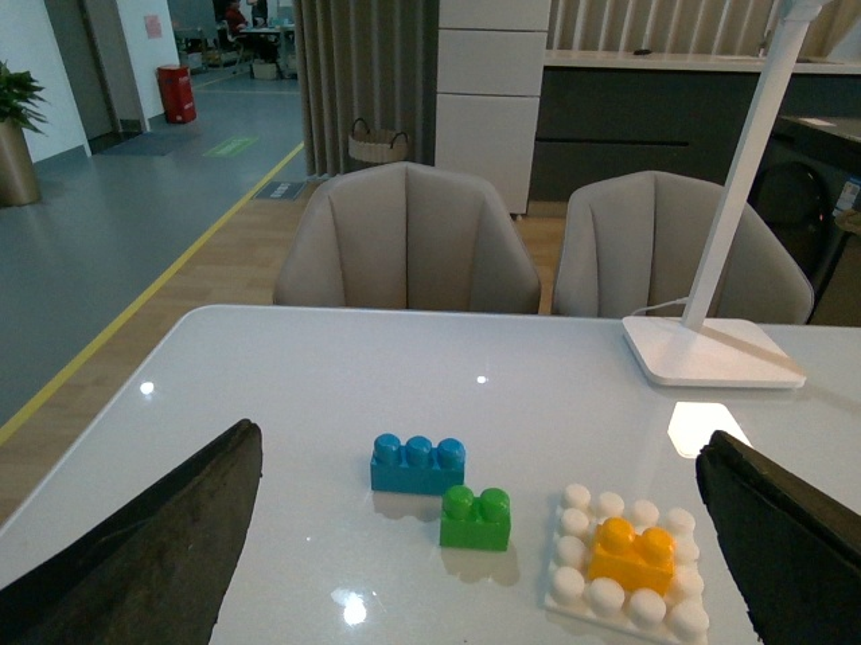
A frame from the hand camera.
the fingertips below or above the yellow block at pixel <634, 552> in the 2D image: above
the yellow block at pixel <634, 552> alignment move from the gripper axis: right 16.3 centimeters; down 31.5 centimeters
